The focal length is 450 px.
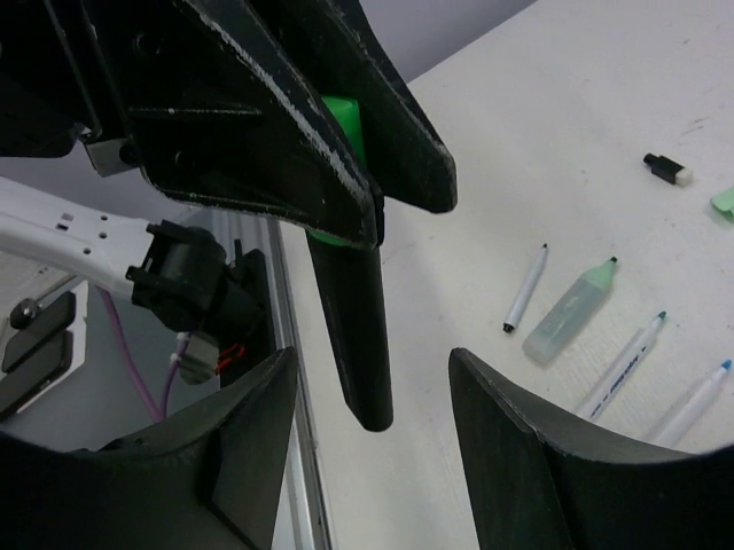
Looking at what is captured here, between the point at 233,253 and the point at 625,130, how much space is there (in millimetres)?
471

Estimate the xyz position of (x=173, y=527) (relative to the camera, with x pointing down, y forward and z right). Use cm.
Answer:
(3.3, 6.0, -2.7)

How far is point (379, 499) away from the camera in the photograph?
0.358 m

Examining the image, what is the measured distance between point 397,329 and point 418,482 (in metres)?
0.137

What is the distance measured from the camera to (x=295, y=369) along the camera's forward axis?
0.457ft

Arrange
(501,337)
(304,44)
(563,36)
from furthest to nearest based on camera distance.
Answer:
(563,36), (501,337), (304,44)

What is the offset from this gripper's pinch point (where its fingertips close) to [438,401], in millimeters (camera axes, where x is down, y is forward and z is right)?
(81, 225, 53)

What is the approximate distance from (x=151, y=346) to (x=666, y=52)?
2.210 ft

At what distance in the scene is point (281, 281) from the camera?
1.742 feet

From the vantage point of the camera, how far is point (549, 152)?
0.444m

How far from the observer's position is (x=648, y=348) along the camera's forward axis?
0.318 m

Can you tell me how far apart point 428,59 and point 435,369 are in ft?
1.532

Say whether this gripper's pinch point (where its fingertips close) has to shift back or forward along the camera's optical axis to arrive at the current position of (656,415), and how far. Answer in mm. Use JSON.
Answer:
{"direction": "forward", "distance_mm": 149}

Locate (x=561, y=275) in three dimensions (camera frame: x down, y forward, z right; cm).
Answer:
(-0.6, 37.7, 15.5)

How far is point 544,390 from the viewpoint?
340mm

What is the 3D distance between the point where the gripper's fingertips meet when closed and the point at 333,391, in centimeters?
29.4

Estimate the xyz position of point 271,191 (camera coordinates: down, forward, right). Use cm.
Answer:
(-2.2, 11.1, -2.6)

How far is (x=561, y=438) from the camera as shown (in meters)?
0.074

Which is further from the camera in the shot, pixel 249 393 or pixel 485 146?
pixel 485 146

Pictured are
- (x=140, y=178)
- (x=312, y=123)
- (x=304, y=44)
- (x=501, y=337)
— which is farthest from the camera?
(x=140, y=178)

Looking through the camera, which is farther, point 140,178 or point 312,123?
point 140,178

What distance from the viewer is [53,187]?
64.1 cm

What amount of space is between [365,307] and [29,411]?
0.747 meters

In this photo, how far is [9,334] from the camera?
2.572ft

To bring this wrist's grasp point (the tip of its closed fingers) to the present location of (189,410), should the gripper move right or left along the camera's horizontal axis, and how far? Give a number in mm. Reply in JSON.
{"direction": "left", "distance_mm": 36}

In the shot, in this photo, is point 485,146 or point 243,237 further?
point 243,237
